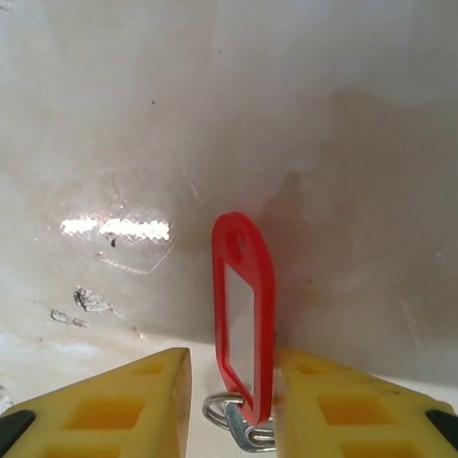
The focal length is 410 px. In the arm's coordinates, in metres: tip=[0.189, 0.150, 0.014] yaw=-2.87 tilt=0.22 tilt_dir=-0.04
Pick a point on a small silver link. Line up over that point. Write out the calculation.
Small silver link: pixel (231, 416)
Where the gripper would land: (234, 356)
Error right in the image ≈ -0.001 m
Error up in the image ≈ -0.023 m
Image right, in the arm's axes = (cos(yaw), sin(yaw)) = (cos(-2.87), sin(-2.87)) = (-0.963, -0.268)
Image up, in the arm's axes = (-sin(yaw), cos(yaw)) = (0.268, -0.963)
Move = error right × image right + error up × image up = -0.001 × (-0.963, -0.268) + (-0.023) × (0.268, -0.963) = (-0.005, 0.022) m
Goal = tip + move = (0.189, 0.150) + (-0.005, 0.022) = (0.184, 0.172) m
Distance to move = √((-0.005)² + 0.022²) = 0.023 m
Lined up before the move (within 0.02 m)? 0.023 ≥ 0.02, so no
